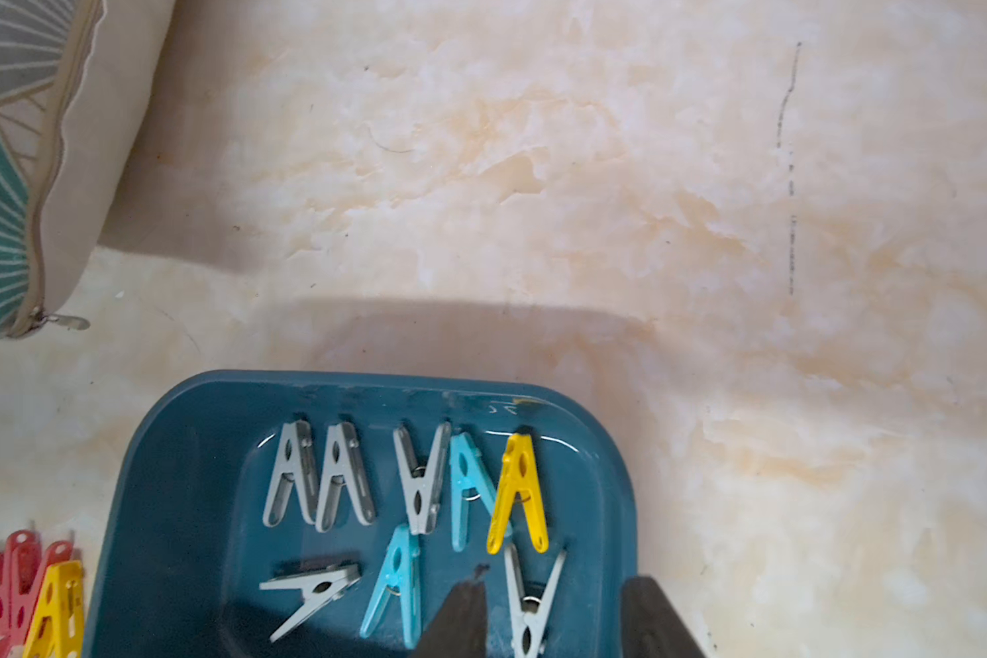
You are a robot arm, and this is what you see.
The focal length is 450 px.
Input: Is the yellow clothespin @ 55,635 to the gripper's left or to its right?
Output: Left, no doubt.
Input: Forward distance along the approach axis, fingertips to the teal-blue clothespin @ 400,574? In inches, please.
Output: 4.0 inches ahead.
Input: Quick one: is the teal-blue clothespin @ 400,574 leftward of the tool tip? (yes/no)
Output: Yes.
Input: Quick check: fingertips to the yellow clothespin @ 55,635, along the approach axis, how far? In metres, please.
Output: 0.108 metres forward.
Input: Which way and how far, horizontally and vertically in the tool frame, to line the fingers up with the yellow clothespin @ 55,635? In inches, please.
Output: Go 11.7 inches left and 6.7 inches down.
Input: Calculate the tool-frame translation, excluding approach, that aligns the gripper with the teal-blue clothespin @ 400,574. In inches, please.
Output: You'd move 3.0 inches left and 4.3 inches down.
